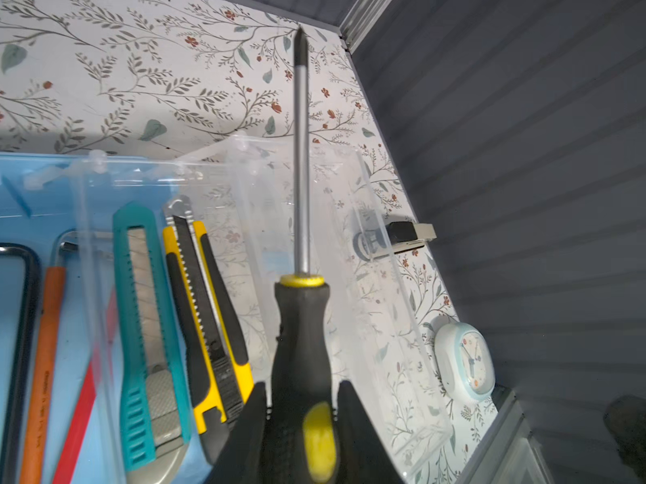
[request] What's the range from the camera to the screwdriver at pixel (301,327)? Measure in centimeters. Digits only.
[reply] 7.9
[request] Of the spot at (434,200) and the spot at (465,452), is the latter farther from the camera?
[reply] No.
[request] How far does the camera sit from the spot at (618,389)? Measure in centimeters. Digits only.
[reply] 41.4
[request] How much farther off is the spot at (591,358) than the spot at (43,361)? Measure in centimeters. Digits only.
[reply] 25.6
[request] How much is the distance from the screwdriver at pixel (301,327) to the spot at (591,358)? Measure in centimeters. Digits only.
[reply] 54.3
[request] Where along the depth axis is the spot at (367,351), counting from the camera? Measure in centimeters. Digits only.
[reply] 35.4
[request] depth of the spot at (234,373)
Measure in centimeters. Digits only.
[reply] 16.9
